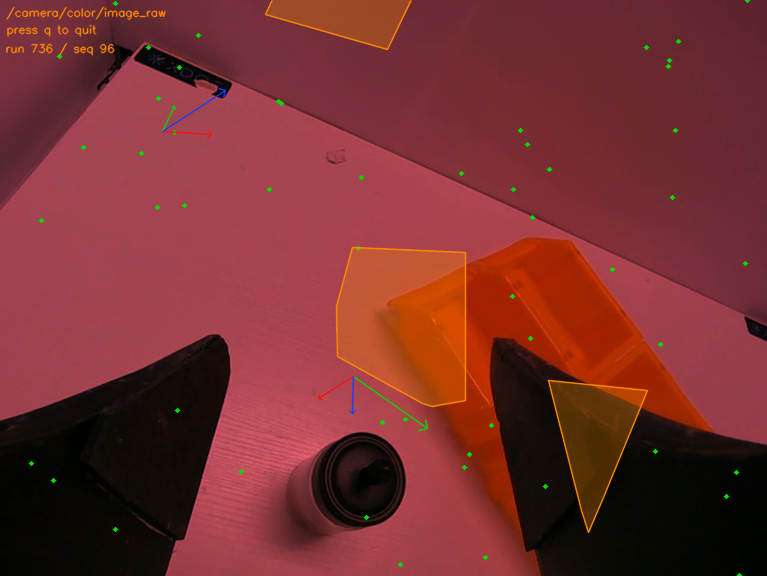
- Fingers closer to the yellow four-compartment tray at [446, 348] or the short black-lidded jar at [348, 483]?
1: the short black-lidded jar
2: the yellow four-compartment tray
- 1
